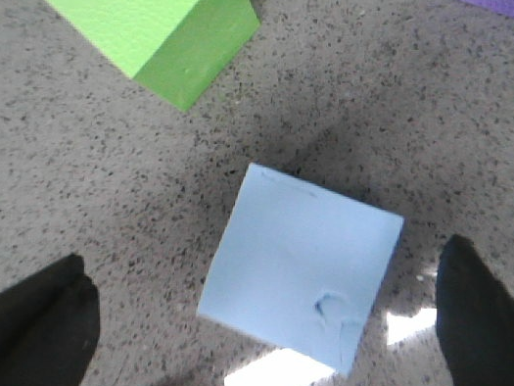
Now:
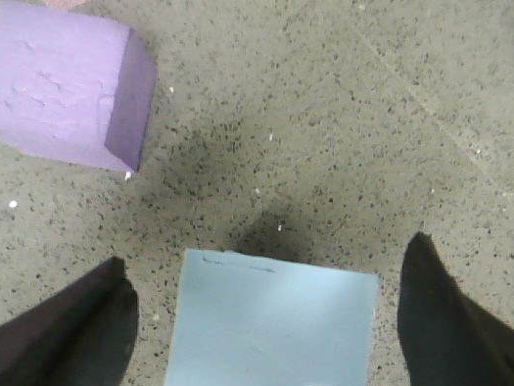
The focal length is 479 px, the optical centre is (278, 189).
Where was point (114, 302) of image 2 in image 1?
on the gripper
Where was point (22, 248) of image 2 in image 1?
[399, 87]
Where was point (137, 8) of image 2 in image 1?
out of view
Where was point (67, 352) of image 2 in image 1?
on the gripper
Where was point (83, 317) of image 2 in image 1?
on the gripper
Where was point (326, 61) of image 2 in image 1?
out of view
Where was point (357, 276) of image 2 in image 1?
moved
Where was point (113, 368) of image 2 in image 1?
on the gripper
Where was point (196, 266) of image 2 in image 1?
moved
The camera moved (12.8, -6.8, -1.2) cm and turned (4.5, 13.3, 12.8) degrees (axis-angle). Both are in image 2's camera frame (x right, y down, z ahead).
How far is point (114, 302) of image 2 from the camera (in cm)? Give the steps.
In image 1: it moves with the camera, so can't triangulate
Estimated depth ~ 10.0 cm
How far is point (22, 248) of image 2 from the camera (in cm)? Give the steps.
In image 1: (399, 87)
Lens distortion: small
Corrected for the turn = (399, 87) rotated by (-4.5, -13.3, -12.8) degrees = (265, 117)
Disparity in x = 265 - 22 = 243 px
Pixels from centre = 265 - 278 = -13 px
Depth = (focal length * move right - pixels from centre * move ahead) / disparity = (479 * 12.8 - (-13) * (-1.2)) / 243 = (6131.2 - 15.6) / 243 = 6115.6 / 243 = 25.2 cm
